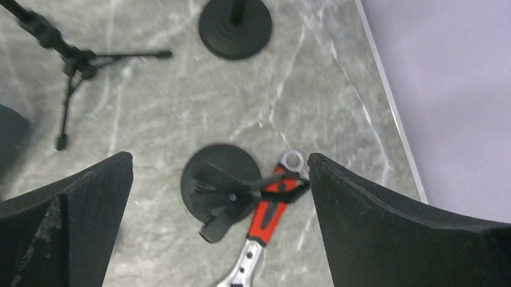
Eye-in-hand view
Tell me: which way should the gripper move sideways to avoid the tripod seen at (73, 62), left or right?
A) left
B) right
B
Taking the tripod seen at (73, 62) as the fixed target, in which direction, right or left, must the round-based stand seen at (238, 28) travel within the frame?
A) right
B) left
B
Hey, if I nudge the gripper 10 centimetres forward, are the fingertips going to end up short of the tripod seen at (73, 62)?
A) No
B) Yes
B
